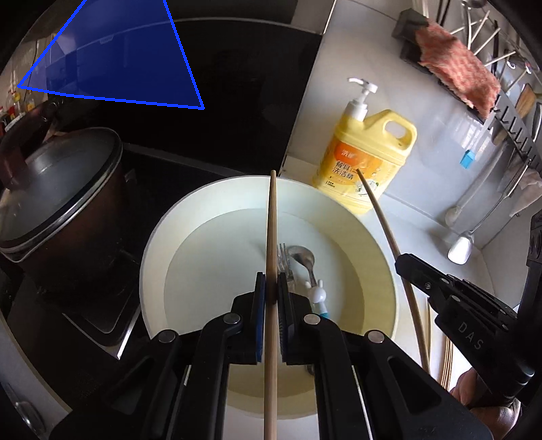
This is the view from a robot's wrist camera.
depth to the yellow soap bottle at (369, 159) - 11.8 inches.
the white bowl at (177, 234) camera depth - 9.2 inches.
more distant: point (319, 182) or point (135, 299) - Point (319, 182).
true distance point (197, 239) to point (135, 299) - 4.6 inches.
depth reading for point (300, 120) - 14.5 inches.
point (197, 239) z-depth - 10.2 inches.
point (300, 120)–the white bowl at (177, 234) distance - 12.1 inches.
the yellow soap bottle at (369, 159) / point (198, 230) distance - 11.2 inches.
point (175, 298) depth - 8.1 inches.
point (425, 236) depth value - 17.0 inches.
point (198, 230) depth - 10.6 inches.
